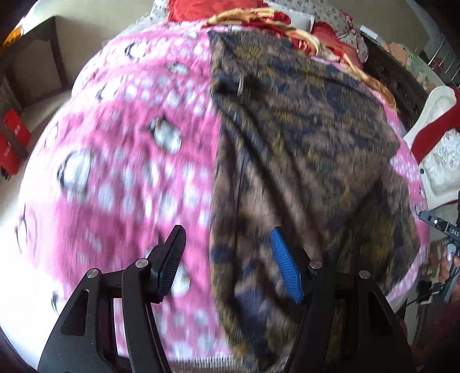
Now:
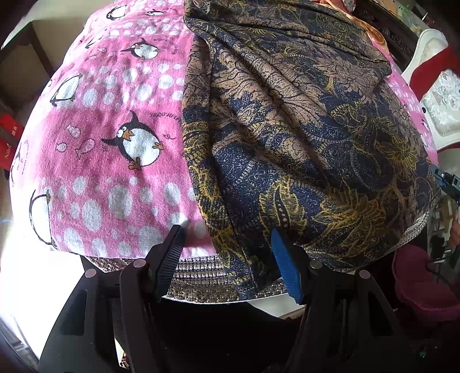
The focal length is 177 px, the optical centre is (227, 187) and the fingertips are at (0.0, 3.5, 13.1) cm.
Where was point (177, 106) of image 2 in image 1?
[205, 234]
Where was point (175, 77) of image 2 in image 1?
[202, 190]
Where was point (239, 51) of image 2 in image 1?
[265, 163]
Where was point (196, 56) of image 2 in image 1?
[224, 166]
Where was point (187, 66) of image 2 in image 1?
[215, 181]
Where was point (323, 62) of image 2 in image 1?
[342, 165]
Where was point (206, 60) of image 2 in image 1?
[233, 175]
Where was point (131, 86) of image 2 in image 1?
[153, 193]
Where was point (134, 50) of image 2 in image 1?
[154, 132]
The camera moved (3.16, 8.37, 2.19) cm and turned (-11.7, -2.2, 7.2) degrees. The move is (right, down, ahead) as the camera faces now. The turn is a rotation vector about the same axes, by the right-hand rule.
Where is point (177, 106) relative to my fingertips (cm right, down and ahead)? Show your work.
Match in image 1: (205, 234)
Lens distortion: too large to triangulate
Depth by eye ~ 13.8 cm
Right of the camera ~ -4.3 cm
Down from the camera ~ -7.1 cm
Offset = (right, down, depth) - fingertips = (-4.3, -7.1, 13.8) - (0.0, 3.5, 13.1) = (-4.3, -10.6, 0.7) cm
Between the fingers? no
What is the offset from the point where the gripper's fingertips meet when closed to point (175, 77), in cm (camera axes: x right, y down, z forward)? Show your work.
Match in image 1: (202, 190)
Lens distortion: too large to triangulate
Depth by eye ~ 14.8 cm
Right of the camera ~ -5.2 cm
Down from the camera ~ -11.2 cm
Offset = (right, down, depth) - fingertips = (-5.2, -11.2, 14.8) - (0.0, 3.5, 13.1) = (-5.2, -14.7, 1.7) cm
Between the fingers? no
